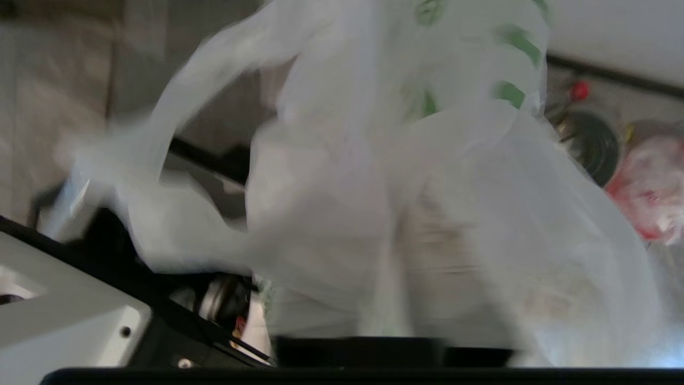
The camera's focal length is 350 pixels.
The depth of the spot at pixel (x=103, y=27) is 29 in.
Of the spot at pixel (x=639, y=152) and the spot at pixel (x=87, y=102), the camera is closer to the spot at pixel (x=639, y=152).
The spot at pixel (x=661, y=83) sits 24 in from the camera.
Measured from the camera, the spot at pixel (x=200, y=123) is 32 in away.
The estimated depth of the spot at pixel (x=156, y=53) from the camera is 31 in.
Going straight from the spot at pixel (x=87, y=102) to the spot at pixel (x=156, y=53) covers 9 in.
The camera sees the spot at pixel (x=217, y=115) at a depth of 31 in.
